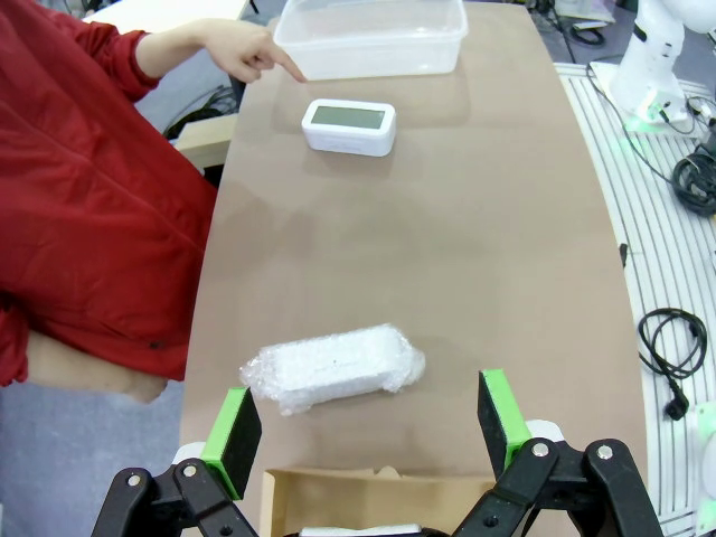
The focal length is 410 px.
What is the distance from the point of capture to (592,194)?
53.5 cm

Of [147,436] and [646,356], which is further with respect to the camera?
[147,436]

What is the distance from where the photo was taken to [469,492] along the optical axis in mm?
402

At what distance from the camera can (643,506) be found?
67 mm

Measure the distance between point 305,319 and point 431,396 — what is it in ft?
0.60

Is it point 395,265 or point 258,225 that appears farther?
point 258,225

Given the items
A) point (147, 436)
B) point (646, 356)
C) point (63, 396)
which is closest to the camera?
point (646, 356)

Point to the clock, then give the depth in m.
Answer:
(350, 126), 0.572 m

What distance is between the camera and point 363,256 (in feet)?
1.76

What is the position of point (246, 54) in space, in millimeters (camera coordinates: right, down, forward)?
(-152, -289, 465)

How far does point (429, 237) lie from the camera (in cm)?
53.7

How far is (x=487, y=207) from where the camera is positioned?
54.5 centimetres

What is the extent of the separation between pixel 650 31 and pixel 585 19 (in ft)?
7.06

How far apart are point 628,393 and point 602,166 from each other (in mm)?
493

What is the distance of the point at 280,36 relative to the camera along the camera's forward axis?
60.8cm

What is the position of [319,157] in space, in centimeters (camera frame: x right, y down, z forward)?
(-6.7, -18.4, 61.6)

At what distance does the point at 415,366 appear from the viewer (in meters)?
0.45

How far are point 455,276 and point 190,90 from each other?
2297 mm
